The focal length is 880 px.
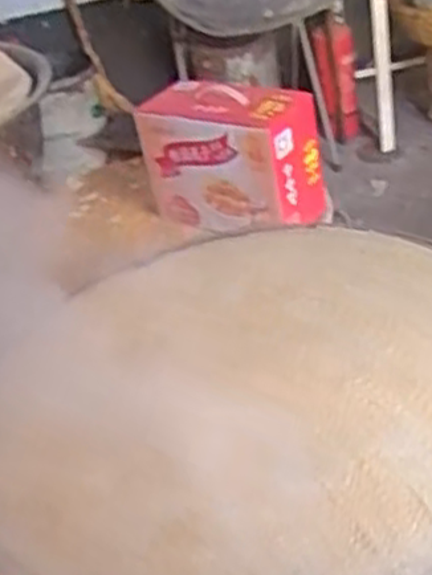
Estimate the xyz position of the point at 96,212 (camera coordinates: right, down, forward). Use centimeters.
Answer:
(-22.3, -13.7, 170.9)

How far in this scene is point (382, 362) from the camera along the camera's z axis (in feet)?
2.76

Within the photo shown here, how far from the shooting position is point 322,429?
0.79 m

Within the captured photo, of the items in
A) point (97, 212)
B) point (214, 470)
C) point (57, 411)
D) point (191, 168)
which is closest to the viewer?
point (214, 470)

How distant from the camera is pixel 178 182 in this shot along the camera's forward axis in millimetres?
1556

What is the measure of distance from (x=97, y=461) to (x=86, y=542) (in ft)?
0.30

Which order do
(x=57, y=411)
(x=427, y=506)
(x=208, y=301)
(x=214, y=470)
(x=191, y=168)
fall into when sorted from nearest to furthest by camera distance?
(x=427, y=506)
(x=214, y=470)
(x=57, y=411)
(x=208, y=301)
(x=191, y=168)

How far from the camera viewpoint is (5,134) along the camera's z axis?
5.165 ft

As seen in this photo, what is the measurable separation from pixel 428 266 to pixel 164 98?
72.3cm

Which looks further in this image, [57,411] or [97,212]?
[97,212]

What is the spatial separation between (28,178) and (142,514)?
0.92 metres

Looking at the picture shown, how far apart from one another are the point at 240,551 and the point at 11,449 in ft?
0.92

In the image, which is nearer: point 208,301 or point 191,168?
point 208,301

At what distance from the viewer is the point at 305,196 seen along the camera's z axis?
4.978 feet

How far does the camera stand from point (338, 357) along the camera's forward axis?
86.5 centimetres

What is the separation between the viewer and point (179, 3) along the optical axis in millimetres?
2442

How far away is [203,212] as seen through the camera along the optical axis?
1551 mm

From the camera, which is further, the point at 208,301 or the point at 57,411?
the point at 208,301

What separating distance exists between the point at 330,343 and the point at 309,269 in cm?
16.5

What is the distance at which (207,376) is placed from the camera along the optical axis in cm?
86.6

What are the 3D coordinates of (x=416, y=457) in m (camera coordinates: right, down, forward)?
(0.176, 0.148, 0.747)

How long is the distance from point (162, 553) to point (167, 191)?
0.95 meters

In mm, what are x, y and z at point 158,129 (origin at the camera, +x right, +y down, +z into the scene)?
(-95, -263, 1540)
